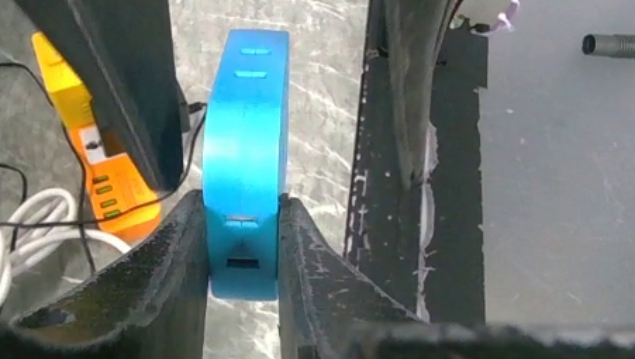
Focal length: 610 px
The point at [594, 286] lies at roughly 21.2 in from the camera.
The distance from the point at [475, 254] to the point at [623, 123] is 8.8 in.
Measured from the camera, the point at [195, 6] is 23.6 in away.
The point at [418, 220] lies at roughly 21.2 in from the camera.
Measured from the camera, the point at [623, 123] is 24.3 in away.
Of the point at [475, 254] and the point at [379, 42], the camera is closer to the point at [475, 254].
